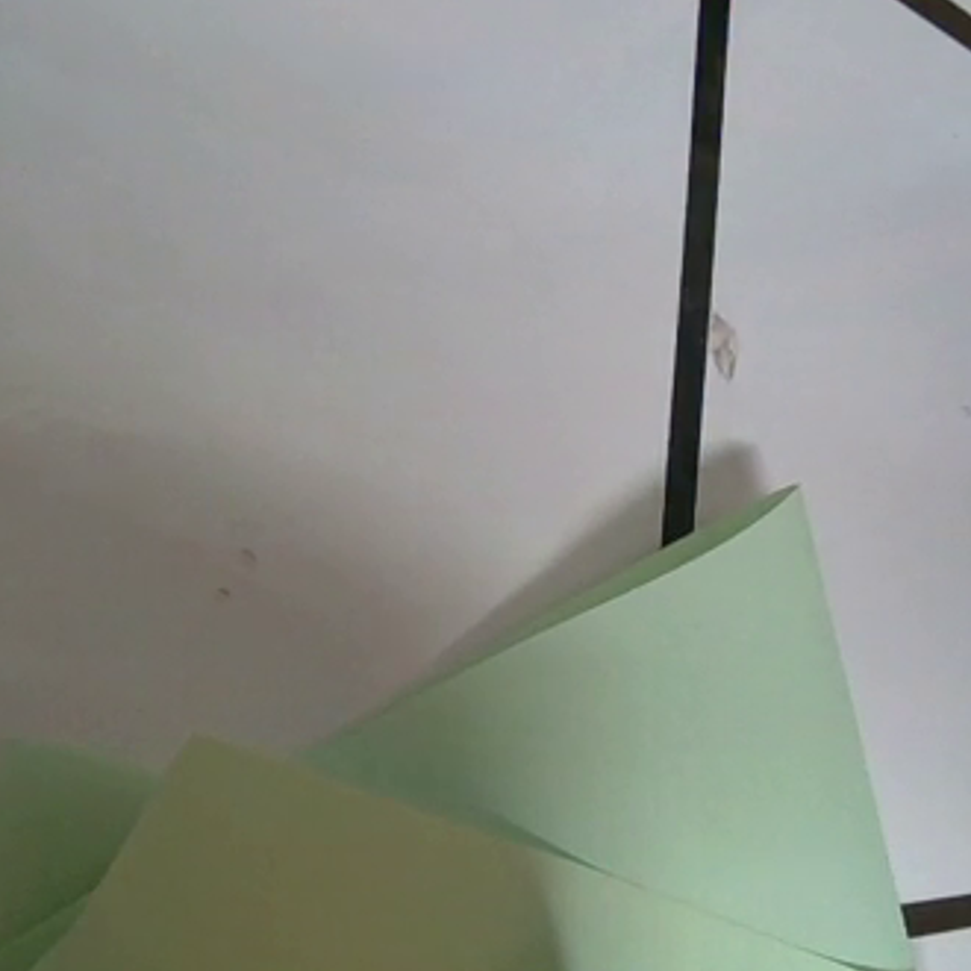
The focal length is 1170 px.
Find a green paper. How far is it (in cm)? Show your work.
Pixel: (660, 728)
Edges: (609, 873), (739, 516)
Span in the image = √((739 − 609)² + (873 − 516)²) = 380 px
True span ≈ 3.4 cm
Distance from the camera = focal length × true span / span in the image = 1170 × 3.4 / 380 = 10.5 cm
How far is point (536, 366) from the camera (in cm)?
9.3
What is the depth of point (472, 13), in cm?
8.9
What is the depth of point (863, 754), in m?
0.119
